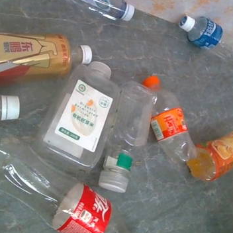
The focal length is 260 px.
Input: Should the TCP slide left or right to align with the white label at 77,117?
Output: left
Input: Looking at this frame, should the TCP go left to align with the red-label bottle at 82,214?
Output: Yes.
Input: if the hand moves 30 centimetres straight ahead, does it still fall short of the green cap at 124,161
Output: No.
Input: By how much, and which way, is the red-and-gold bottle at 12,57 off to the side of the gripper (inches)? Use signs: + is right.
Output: -5.1
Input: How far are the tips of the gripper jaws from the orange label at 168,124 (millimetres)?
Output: 350
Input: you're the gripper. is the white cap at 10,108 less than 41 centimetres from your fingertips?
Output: Yes.
